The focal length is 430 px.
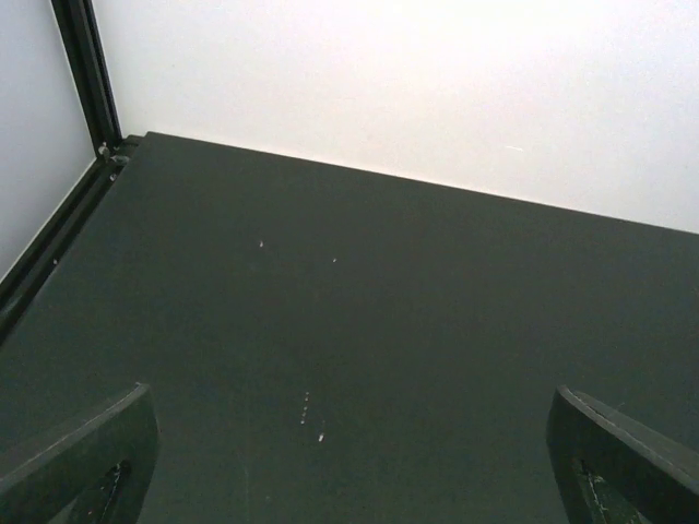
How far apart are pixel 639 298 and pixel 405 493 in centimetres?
42.0

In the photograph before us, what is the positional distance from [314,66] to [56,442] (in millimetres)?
528

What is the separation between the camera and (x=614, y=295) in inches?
21.77

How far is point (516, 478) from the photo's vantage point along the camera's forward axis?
0.37 meters

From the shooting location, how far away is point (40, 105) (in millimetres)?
464

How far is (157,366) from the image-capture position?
1.243 ft

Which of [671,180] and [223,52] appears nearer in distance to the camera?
[223,52]

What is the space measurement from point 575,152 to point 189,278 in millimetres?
526

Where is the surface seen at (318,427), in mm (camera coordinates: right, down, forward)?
(-28, 139, 369)

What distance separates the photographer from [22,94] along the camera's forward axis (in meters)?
0.43

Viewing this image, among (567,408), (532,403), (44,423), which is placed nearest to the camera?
(567,408)

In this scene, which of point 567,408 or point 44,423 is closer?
point 567,408

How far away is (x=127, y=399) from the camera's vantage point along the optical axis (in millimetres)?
84

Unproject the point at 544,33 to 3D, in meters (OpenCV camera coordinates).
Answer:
(0.219, -0.264, 0.482)

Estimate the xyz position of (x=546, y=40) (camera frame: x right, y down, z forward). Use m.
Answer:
(0.224, -0.258, 0.487)

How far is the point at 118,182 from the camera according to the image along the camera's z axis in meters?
0.52

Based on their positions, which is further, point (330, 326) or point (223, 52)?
point (223, 52)

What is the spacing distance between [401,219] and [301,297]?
0.626 feet

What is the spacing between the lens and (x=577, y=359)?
1.545 feet

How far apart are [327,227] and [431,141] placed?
0.19 meters

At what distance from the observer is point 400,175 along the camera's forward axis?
2.061ft

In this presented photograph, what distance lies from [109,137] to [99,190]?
0.329 feet

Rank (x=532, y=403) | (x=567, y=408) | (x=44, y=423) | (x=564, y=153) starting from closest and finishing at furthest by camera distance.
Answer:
1. (x=567, y=408)
2. (x=44, y=423)
3. (x=532, y=403)
4. (x=564, y=153)
